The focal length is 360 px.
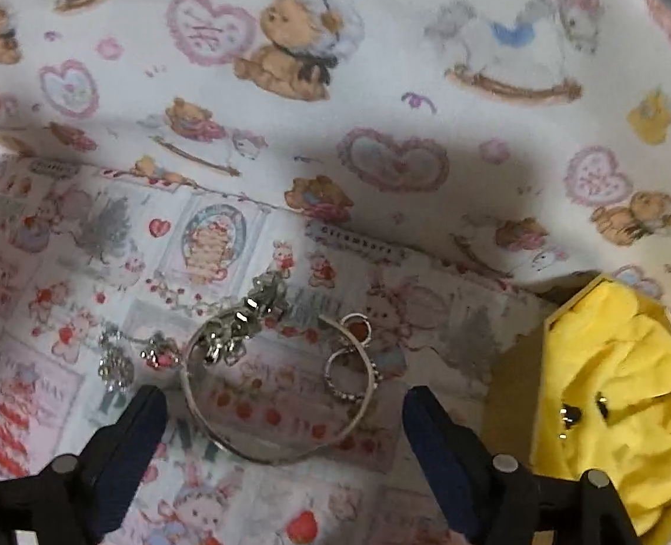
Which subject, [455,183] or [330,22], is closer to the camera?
[330,22]

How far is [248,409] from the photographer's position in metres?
0.12

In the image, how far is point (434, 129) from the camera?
0.334ft

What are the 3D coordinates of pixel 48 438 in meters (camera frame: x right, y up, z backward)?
(-0.110, -0.065, -0.096)

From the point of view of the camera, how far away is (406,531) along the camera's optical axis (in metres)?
0.10

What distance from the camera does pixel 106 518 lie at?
54 millimetres

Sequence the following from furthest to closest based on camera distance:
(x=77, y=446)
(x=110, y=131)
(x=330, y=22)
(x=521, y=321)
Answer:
1. (x=521, y=321)
2. (x=110, y=131)
3. (x=77, y=446)
4. (x=330, y=22)

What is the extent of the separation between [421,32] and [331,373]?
11.6 cm

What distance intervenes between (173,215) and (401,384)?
122 millimetres

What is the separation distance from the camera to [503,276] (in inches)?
6.16

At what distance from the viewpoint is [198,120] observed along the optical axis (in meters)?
0.12

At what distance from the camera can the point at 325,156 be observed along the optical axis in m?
0.12

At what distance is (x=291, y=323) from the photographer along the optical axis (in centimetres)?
13.6

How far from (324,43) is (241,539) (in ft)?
0.51

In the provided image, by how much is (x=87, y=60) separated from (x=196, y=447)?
0.488ft

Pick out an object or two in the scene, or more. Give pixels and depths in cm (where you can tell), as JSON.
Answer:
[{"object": "silver bangle", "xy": [225, 444]}, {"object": "sparkly charm", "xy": [244, 324], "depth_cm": 13.3}]

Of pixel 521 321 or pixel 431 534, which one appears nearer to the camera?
pixel 431 534

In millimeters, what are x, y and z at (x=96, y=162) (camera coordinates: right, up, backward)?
(-124, 61, -154)
